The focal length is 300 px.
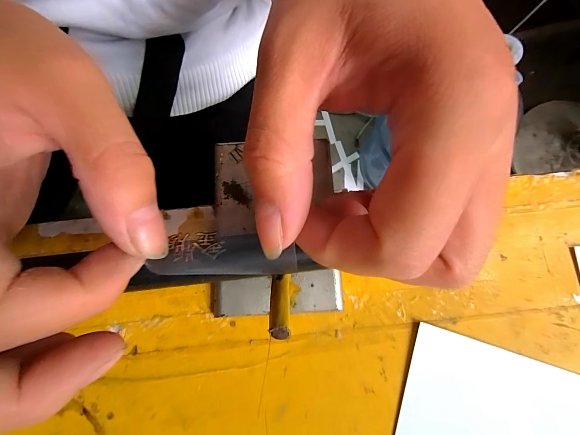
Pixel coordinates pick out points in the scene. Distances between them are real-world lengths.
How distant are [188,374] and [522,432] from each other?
185 millimetres

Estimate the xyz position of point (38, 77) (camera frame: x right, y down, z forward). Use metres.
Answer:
(-0.067, -0.037, 0.079)

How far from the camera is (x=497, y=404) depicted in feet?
0.58

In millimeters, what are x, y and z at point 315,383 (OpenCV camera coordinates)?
(11, 72, 129)

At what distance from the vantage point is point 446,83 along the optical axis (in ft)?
0.20

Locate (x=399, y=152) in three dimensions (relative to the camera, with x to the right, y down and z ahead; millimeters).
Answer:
(26, -16, 72)

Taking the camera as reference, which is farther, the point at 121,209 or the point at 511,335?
the point at 511,335

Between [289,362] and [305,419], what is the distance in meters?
0.02

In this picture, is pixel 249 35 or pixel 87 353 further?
pixel 249 35

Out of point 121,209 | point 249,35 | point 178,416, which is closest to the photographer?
point 121,209

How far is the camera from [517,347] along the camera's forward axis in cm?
13.4

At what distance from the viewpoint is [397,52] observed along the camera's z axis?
0.07m

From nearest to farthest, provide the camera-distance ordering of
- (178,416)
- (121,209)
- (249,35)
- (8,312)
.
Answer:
1. (8,312)
2. (121,209)
3. (178,416)
4. (249,35)

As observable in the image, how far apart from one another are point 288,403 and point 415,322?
0.216 ft

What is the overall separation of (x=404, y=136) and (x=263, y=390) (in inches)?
4.59

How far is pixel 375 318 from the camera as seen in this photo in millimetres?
135

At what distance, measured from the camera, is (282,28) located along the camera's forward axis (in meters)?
0.08

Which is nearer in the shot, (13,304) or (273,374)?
(13,304)

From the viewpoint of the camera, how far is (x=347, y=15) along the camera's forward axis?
73 mm

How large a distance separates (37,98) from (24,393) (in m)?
0.07

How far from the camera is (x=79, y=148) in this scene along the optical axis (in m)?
0.08

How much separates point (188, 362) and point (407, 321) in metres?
0.10

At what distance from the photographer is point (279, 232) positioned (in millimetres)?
86
